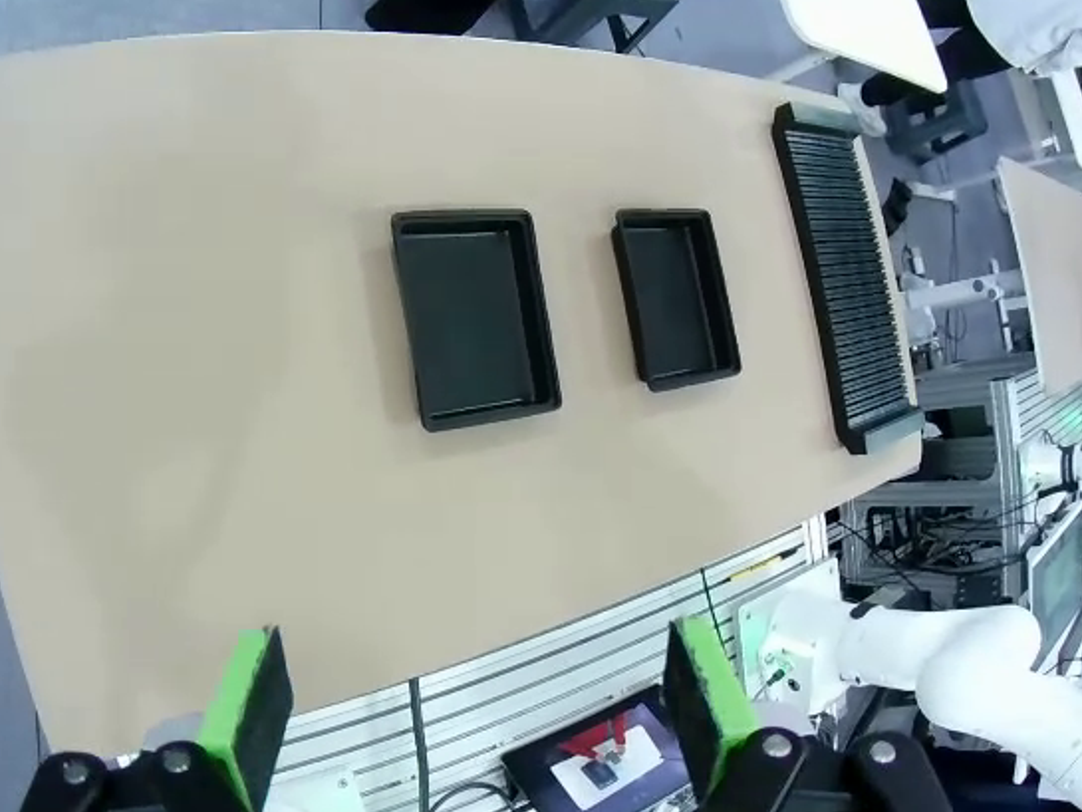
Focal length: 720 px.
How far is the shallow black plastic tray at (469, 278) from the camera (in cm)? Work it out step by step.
Physical size ≈ 18.9 cm
Opposite edges: (458, 211), (493, 421)
Apparent size = √((493 − 458)² + (421 − 211)²) = 213 px
Depth = focal length × physical size ÷ apparent size = 720 × 18.9 ÷ 213 = 63.9 cm
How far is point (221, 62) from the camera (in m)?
0.552
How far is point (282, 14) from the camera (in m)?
1.443
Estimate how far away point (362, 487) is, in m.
0.595
